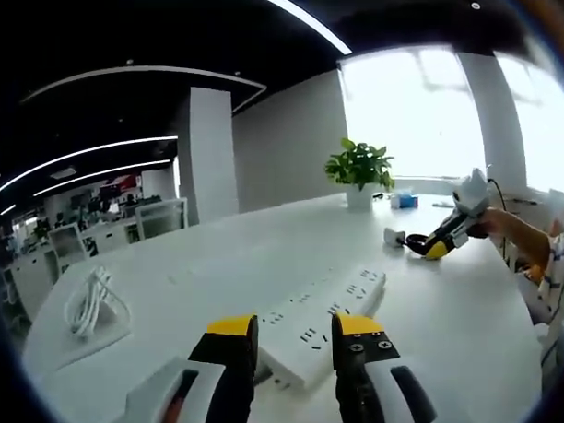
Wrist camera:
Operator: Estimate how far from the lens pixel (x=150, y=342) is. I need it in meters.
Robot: 0.155 m
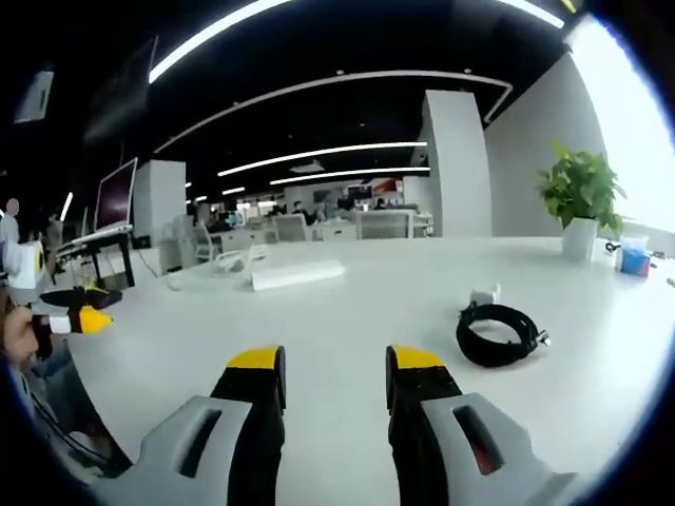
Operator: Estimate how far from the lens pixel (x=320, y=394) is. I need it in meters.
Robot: 0.144 m
